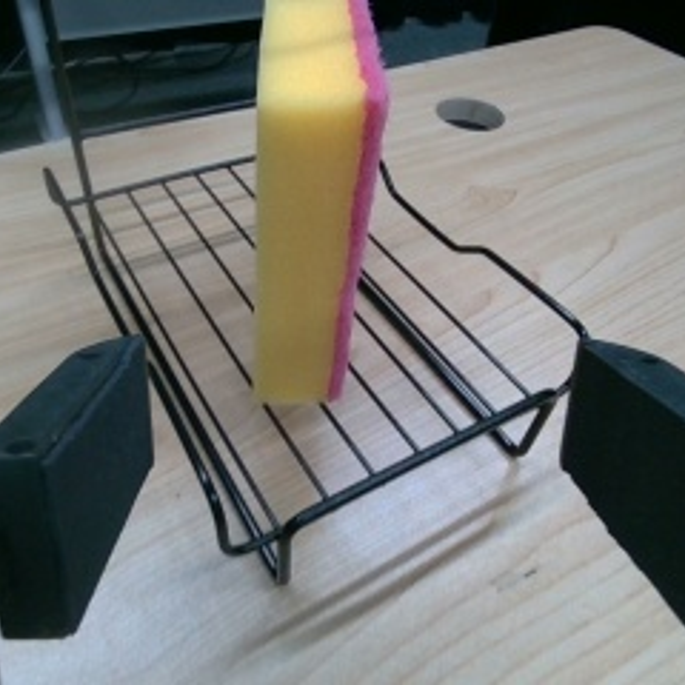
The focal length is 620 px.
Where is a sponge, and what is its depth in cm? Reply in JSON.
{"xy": [323, 87], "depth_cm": 13.8}
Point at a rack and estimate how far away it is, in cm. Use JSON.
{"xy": [283, 460], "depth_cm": 23.9}
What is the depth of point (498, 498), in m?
0.23
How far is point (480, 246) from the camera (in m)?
0.34
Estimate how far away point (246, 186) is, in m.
0.35
